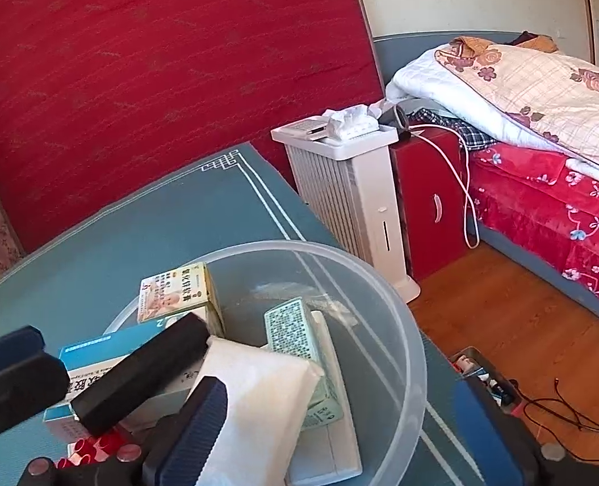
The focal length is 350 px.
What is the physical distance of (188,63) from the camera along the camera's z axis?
3.783ft

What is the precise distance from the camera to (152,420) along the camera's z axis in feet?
0.475

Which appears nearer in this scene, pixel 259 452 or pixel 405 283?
pixel 259 452

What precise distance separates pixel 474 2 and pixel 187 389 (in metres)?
2.580

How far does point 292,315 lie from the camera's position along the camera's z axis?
17.9cm

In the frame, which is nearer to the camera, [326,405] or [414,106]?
[326,405]

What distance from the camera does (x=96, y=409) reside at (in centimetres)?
12.2

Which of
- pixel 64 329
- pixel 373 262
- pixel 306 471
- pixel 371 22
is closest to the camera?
pixel 306 471

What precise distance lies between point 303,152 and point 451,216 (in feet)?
1.831

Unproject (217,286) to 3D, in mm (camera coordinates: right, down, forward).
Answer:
(-64, 32, 263)

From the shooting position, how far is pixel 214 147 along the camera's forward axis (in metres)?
1.294

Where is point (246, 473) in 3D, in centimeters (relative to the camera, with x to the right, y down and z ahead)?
(-2.1, 8.0, 10.3)

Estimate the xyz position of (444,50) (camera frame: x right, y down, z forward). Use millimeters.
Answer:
(610, -886, 1295)

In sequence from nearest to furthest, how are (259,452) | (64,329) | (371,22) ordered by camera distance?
(259,452) → (64,329) → (371,22)

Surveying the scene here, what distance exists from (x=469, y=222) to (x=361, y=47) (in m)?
0.911

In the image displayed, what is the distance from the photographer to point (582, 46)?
7.116 feet

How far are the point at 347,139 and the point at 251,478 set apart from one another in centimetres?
88.8

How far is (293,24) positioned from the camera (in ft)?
4.108

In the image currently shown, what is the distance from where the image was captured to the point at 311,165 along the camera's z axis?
1.083 metres

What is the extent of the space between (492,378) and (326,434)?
880 millimetres

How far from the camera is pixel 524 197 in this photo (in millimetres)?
1009

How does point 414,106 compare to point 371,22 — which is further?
point 371,22

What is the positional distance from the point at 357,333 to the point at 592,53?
4002 mm
